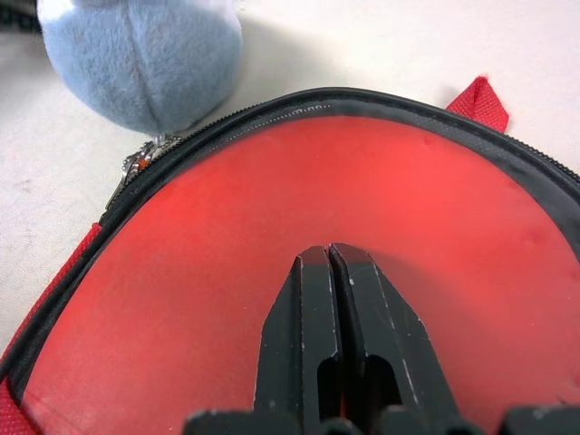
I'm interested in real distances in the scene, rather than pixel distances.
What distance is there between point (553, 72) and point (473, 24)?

45 mm

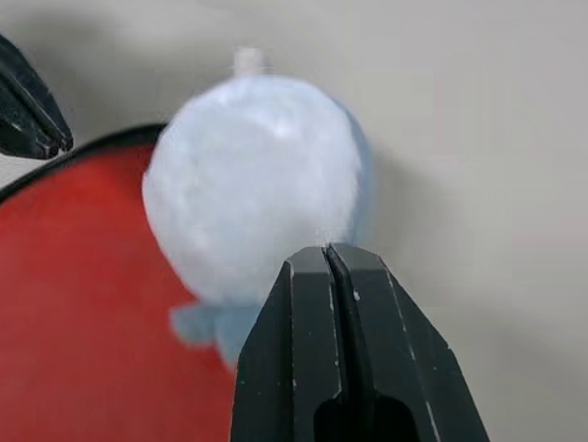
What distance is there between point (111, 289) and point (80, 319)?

15 mm

